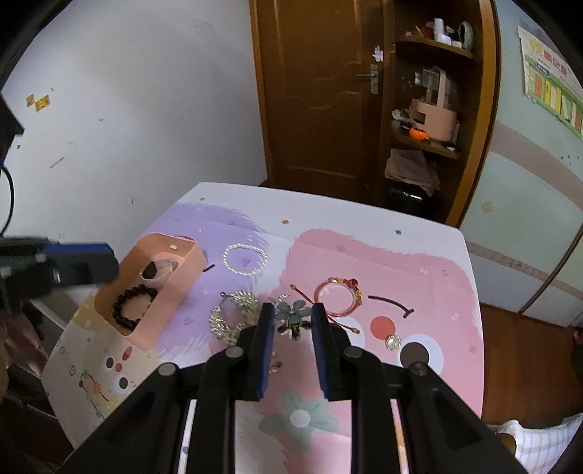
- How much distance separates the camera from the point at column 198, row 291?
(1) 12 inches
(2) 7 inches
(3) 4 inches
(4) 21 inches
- 1
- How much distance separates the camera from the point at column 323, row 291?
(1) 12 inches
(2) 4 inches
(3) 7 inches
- 1
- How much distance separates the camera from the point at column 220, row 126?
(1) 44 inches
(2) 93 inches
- 1
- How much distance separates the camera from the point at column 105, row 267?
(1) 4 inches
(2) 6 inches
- 1
